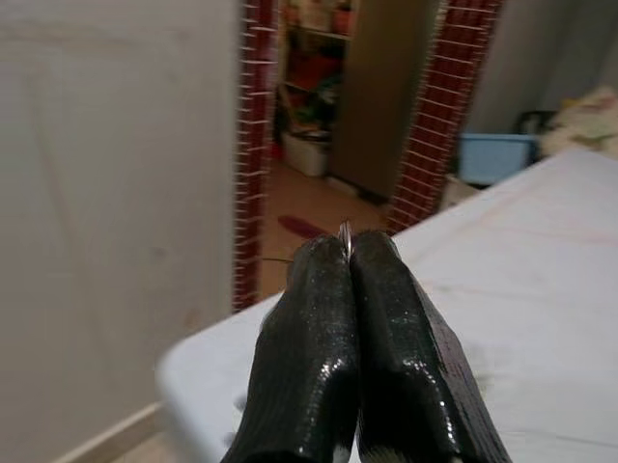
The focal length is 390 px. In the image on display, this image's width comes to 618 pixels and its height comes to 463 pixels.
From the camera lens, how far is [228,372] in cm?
19.4

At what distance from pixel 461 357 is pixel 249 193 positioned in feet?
2.41

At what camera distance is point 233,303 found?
88.5cm

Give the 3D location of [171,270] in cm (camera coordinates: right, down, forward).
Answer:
(-26.7, 8.6, 76.7)

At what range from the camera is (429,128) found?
1368 mm

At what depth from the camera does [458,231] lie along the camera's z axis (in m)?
0.36

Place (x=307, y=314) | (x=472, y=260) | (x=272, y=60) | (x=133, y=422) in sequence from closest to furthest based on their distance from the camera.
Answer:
(x=307, y=314), (x=472, y=260), (x=272, y=60), (x=133, y=422)

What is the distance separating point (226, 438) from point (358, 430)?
0.400 feet

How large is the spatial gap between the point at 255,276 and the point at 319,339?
82.3cm

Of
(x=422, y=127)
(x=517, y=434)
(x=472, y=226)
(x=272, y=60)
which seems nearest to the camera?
(x=517, y=434)

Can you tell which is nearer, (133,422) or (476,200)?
(476,200)

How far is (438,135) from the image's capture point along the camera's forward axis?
135.0cm

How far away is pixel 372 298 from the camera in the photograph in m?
0.07

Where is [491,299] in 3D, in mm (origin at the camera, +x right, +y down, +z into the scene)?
(130, 51, 273)

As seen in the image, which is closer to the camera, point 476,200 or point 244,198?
point 476,200

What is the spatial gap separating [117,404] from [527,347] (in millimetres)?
794

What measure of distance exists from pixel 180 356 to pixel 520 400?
0.18m

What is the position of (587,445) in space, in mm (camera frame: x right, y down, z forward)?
(132, 102, 181)

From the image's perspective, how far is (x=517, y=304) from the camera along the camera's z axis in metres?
0.27

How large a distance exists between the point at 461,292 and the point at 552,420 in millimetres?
99

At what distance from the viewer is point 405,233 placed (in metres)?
0.34

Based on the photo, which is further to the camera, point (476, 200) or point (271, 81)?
point (271, 81)

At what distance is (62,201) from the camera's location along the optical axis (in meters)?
0.56
